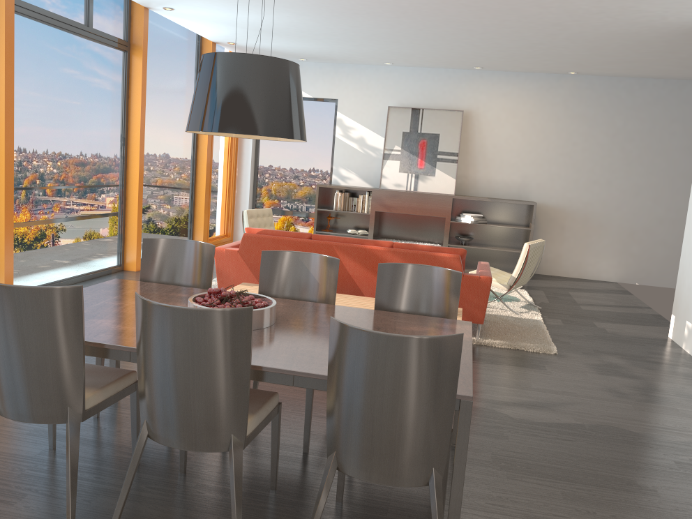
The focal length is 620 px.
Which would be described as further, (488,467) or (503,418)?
(503,418)

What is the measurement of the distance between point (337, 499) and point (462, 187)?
25.7 feet

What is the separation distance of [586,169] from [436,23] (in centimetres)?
408

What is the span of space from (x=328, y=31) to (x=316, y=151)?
9.81ft

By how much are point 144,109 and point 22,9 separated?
2004 mm

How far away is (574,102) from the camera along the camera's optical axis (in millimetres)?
9547

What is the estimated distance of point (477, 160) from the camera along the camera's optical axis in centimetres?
995

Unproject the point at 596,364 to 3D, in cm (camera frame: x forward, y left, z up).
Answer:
(526, -212, -89)

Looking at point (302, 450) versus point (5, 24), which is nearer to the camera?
point (302, 450)

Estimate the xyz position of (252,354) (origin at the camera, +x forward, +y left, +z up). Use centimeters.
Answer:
(253, 38, -39)

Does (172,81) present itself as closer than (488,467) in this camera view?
No

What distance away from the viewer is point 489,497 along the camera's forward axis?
2951 mm

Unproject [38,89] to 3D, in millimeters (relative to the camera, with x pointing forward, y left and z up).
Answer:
(5887, 2937, 1624)

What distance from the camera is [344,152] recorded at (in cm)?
1035

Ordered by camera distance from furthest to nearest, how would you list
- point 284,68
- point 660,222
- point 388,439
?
point 660,222, point 284,68, point 388,439

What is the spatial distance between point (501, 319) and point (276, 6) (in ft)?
13.6

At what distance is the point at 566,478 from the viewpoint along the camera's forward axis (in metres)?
3.20

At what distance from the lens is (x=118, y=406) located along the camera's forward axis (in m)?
3.65

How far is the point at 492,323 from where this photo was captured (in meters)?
6.26

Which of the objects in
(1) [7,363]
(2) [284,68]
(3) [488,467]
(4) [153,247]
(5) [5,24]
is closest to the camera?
(1) [7,363]

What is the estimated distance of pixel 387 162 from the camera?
9943 mm

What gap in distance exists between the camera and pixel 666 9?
566cm

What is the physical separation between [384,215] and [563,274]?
3047 mm
